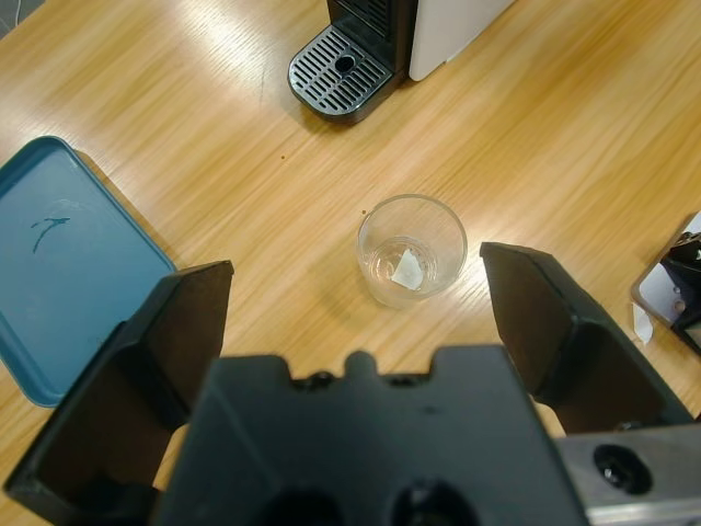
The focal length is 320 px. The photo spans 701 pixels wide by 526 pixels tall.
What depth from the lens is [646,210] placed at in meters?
0.297

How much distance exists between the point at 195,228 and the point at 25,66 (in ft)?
1.009

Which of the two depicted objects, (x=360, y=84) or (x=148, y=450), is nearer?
(x=148, y=450)

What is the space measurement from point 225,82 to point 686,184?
46.6 cm

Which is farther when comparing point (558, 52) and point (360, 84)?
point (558, 52)

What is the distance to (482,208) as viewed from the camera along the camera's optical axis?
30.5 cm

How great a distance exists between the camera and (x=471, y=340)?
28.5 cm

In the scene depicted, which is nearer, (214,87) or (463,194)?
(463,194)

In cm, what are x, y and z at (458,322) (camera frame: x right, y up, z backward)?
(8.9, -3.4, -28.9)

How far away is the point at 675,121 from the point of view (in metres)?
0.311

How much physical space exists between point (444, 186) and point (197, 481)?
0.311 metres

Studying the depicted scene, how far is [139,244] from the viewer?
1.021 ft

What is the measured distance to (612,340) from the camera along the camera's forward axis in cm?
6.9

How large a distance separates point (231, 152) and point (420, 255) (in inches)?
8.38

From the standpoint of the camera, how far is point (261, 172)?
32.0cm

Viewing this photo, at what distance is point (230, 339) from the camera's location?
295 mm

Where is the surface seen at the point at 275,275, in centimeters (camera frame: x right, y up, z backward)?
(-7.7, 0.8, -30.3)
